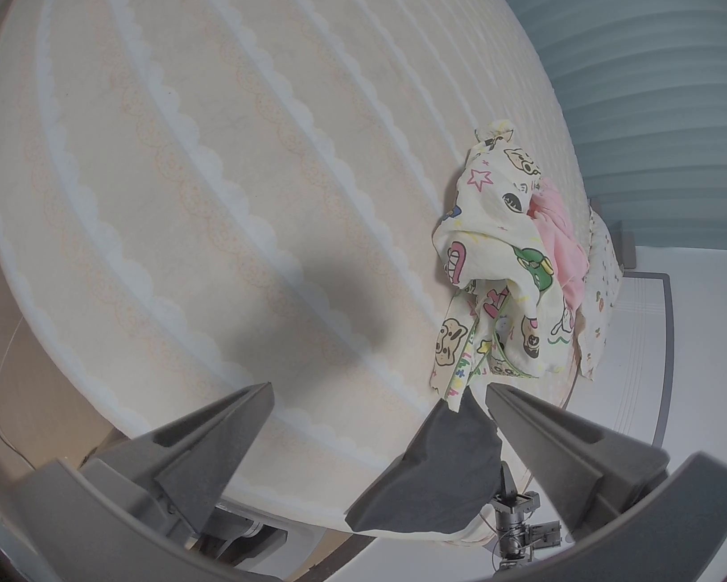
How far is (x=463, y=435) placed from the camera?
10.27 inches

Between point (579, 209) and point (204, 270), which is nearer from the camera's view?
point (204, 270)

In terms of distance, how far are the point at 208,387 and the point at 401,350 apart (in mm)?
160

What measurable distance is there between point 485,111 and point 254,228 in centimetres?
36.0

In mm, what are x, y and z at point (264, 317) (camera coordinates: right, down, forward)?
(-65, 18, 147)

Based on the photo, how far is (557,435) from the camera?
0.046 m

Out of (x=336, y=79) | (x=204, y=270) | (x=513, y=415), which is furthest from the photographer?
(x=336, y=79)

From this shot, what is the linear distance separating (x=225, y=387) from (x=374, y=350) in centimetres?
11.8

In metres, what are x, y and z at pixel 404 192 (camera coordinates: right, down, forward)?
(0.037, -0.089, 0.196)

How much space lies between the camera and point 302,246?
0.511 ft

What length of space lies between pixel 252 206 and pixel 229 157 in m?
0.036

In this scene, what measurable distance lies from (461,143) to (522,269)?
18.4cm

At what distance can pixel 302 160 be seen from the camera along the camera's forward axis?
14.7cm

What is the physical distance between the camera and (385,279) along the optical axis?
19.5 centimetres

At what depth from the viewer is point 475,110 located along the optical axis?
24.5 cm

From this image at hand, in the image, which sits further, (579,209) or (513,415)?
(579,209)

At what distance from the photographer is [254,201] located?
135mm

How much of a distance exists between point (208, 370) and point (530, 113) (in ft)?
2.313

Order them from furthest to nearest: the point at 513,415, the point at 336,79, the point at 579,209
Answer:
the point at 579,209 → the point at 336,79 → the point at 513,415

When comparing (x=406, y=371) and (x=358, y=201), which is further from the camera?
(x=406, y=371)

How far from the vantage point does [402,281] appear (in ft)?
0.674

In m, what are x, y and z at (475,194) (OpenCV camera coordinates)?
(0.101, -0.086, 0.185)

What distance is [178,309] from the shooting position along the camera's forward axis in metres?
0.118
